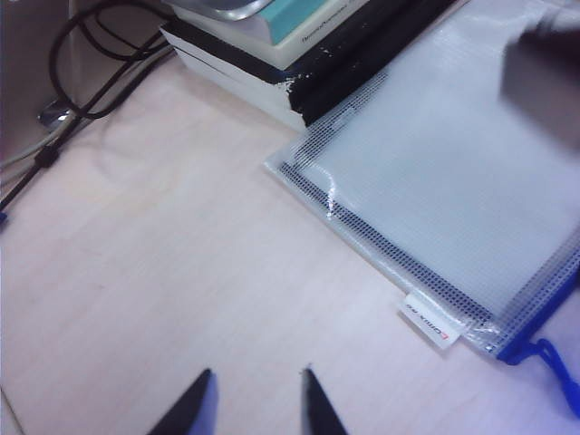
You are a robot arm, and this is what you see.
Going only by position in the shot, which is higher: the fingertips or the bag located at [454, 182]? the bag located at [454, 182]
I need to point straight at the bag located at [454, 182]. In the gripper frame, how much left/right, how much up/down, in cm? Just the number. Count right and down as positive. [+12.7, +5.0]
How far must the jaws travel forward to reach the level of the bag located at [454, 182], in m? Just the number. 0.227
